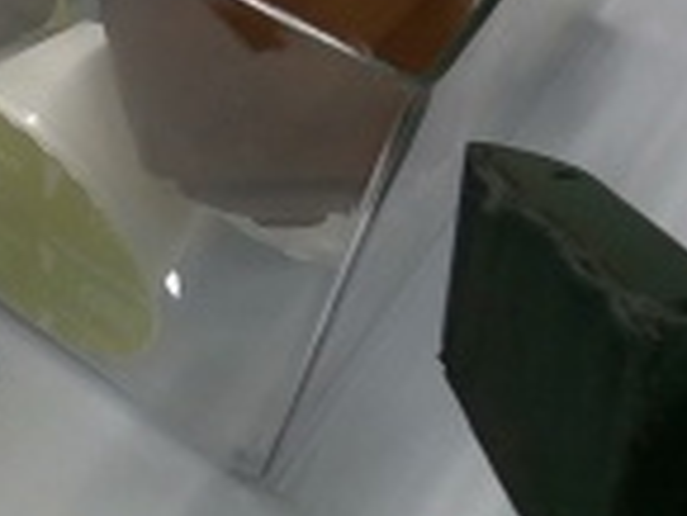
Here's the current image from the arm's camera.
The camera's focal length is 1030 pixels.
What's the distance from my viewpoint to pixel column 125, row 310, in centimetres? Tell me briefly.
From the lens, pixel column 125, row 310 is about 14.5 cm away.
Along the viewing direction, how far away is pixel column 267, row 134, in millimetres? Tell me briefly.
Pixel column 267, row 134 appears at a camera distance of 98 mm.
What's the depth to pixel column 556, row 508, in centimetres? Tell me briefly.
The camera is separated from pixel column 556, row 508 by 8.8 cm.
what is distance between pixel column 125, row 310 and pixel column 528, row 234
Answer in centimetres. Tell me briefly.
Between pixel column 125, row 310 and pixel column 528, row 234, the distance is 7.2 cm.
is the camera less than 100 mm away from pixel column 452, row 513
no
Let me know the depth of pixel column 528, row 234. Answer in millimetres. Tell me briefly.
Pixel column 528, row 234 lies at roughly 91 mm from the camera.
